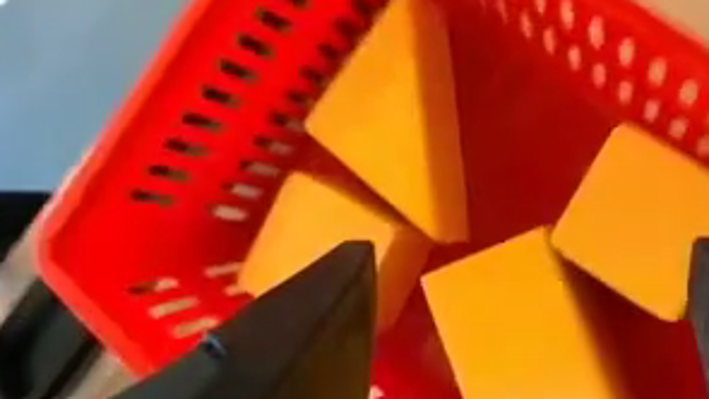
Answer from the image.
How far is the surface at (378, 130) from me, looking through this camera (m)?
0.175
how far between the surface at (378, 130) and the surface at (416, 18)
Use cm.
2.8
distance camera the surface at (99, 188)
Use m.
0.174
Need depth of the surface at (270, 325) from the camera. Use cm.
8.1
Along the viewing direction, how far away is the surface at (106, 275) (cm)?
18.2
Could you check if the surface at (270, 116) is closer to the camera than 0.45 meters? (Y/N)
Y
